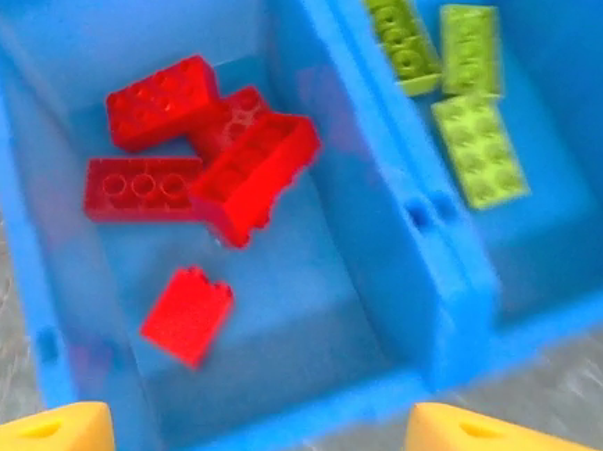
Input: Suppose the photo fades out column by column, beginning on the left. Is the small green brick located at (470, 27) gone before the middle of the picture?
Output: no
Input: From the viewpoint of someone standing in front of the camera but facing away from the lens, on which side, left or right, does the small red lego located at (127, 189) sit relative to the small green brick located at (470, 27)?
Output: left
